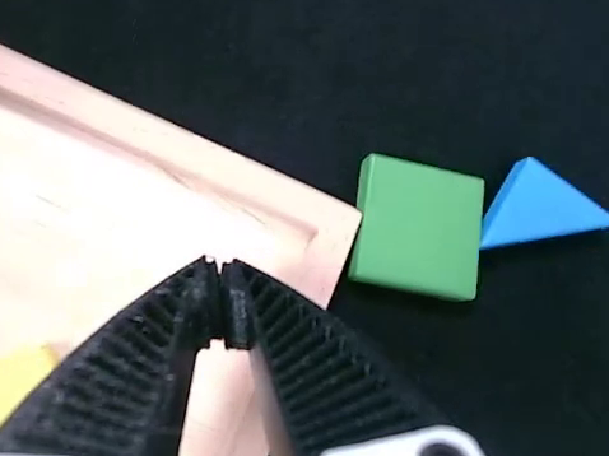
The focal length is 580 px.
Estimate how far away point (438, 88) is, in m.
0.184
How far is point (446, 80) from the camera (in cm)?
18.5
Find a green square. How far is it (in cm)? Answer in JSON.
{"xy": [418, 226], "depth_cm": 16.2}
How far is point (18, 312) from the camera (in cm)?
14.5
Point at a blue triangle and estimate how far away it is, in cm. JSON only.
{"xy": [535, 208], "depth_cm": 17.1}
